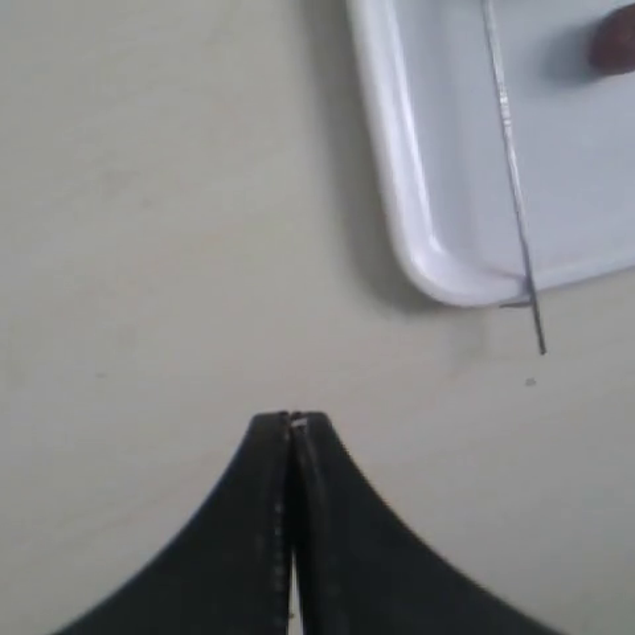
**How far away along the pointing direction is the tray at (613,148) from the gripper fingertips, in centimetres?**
15.4 cm

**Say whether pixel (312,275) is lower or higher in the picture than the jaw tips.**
higher

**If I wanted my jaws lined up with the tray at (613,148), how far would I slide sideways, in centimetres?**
12.5 cm right

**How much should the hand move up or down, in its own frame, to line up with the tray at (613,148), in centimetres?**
3.3 cm up

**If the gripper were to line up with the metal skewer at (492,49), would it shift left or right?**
right

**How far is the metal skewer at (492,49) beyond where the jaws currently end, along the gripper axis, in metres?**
0.159 m

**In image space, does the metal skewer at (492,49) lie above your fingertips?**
yes

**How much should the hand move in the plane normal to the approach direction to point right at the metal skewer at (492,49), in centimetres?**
7.6 cm right, then 6.9 cm up

